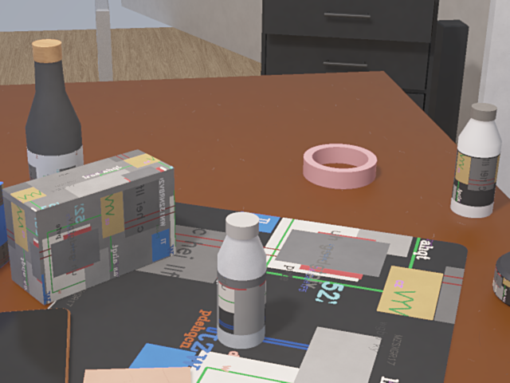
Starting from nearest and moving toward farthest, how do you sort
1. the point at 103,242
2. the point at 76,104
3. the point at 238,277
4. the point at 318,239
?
the point at 238,277 < the point at 103,242 < the point at 318,239 < the point at 76,104

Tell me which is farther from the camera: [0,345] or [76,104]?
[76,104]

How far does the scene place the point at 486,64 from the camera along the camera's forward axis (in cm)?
244.3

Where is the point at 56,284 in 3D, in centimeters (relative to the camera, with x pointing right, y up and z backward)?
(-20.0, -9.4, -93.5)

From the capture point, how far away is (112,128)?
1.394m

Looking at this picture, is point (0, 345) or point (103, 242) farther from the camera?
point (103, 242)

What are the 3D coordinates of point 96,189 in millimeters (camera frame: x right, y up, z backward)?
(-160, 2, -935)

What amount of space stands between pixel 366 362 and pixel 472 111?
0.387 meters

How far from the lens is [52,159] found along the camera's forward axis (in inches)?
39.23

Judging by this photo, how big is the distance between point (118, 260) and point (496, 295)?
39.8 cm

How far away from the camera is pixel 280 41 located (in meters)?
2.858

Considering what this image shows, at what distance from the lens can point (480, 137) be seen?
3.603 ft

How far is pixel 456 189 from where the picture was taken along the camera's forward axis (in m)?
1.139

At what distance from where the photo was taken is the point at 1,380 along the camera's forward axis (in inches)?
31.74

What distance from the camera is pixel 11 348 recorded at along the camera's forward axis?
33.47 inches

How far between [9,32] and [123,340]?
4.732 m

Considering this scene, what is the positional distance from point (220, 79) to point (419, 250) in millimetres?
670

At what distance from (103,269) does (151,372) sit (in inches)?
7.01

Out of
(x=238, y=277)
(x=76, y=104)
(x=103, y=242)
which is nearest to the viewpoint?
(x=238, y=277)

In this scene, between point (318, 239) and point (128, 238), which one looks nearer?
point (128, 238)

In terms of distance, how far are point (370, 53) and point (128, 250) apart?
1972mm

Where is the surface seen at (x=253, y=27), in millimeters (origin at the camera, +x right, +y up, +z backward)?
(-10, 855, -4832)

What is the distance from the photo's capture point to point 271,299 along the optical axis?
95.1cm
